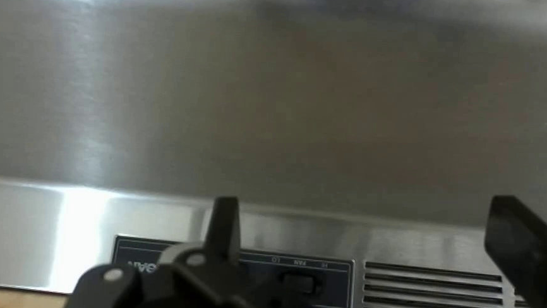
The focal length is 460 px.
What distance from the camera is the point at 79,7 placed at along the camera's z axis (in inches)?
6.94

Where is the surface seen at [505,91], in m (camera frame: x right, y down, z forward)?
(0.095, -0.026, 0.190)

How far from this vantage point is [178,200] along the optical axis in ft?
0.935

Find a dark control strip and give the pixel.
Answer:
(336,281)

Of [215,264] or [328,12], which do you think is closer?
[215,264]

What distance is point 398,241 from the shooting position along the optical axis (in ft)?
0.915

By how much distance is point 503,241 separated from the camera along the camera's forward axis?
0.488 ft

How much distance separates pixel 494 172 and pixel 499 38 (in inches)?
3.30

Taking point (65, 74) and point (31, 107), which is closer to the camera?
point (65, 74)

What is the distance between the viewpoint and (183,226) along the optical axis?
282mm

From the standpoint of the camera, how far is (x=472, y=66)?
7.18 inches

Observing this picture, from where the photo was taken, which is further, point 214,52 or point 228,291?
point 214,52

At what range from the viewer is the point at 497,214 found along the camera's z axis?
15.3cm

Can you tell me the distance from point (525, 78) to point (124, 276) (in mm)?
167

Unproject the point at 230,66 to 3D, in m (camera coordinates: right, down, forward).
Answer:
(-0.018, -0.036, 0.193)

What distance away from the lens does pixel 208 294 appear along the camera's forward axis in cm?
10.0

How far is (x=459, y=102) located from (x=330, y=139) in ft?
0.196

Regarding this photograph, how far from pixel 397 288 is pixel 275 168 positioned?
0.105 m

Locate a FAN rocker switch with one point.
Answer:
(299, 283)
